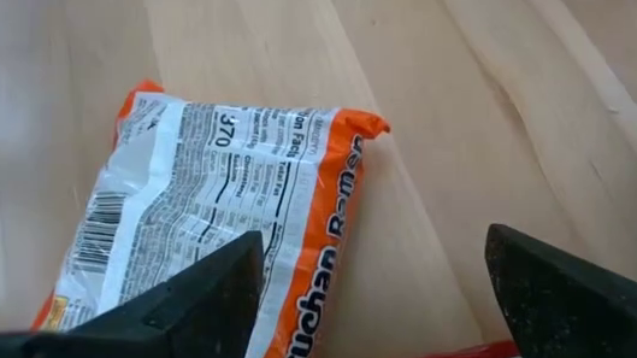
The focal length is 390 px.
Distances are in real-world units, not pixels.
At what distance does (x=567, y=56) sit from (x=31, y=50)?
0.880ft

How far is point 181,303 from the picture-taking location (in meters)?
0.067

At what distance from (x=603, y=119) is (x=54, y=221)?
0.785 ft

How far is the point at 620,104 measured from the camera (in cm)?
14.7

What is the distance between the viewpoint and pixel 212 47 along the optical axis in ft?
0.644

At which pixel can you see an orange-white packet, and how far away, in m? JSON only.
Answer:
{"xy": [217, 234], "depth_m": 0.133}

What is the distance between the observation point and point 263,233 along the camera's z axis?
0.423ft

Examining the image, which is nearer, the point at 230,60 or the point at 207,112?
the point at 207,112

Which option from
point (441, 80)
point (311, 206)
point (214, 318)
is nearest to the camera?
point (214, 318)

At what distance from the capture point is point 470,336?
134 millimetres

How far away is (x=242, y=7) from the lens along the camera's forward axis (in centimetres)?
20.1

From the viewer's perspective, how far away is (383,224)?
15.2 cm

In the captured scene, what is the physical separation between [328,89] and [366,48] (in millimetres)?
27

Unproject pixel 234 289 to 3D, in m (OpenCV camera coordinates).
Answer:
(-0.018, 0.024, 0.083)

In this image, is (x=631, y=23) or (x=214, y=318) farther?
(x=631, y=23)

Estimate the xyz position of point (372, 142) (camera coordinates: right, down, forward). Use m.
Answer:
(0.023, -0.015, 0.164)

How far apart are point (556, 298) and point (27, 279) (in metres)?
0.205

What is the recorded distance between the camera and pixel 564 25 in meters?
0.162
